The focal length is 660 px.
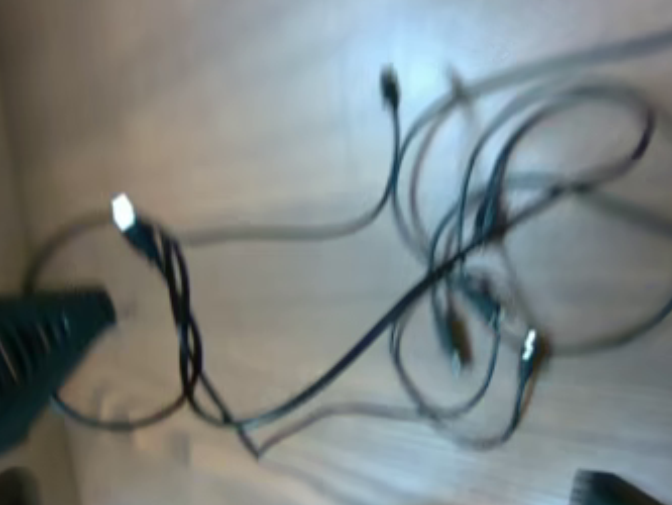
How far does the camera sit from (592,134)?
1.180 ft

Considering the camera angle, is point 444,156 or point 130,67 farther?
point 130,67

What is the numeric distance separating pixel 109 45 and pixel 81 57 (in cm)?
6.5

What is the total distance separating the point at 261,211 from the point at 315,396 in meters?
0.164

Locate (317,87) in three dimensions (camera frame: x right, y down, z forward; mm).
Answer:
(-14, -123, 492)

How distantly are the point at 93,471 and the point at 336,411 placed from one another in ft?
1.705

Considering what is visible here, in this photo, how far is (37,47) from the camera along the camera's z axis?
31.54 inches

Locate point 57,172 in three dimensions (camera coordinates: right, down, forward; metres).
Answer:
(-0.352, -0.101, 0.816)

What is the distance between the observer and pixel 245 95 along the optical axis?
550 millimetres

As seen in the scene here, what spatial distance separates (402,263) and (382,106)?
110 millimetres

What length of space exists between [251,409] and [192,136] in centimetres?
26.1

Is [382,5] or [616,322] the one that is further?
[382,5]

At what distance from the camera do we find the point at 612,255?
36.3 cm

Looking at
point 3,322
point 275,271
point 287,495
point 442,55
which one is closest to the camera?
point 3,322

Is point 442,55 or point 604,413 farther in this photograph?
point 442,55

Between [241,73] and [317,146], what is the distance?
10.7 centimetres

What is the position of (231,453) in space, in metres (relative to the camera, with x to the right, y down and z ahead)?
(-0.105, 0.201, 0.649)

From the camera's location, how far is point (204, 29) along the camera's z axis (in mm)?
572

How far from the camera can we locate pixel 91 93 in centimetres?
72.8

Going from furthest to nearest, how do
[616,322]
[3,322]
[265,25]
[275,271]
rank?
1. [275,271]
2. [265,25]
3. [616,322]
4. [3,322]

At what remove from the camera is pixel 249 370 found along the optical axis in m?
0.605

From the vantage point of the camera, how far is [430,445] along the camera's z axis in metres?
0.472

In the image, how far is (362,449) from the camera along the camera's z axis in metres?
0.520
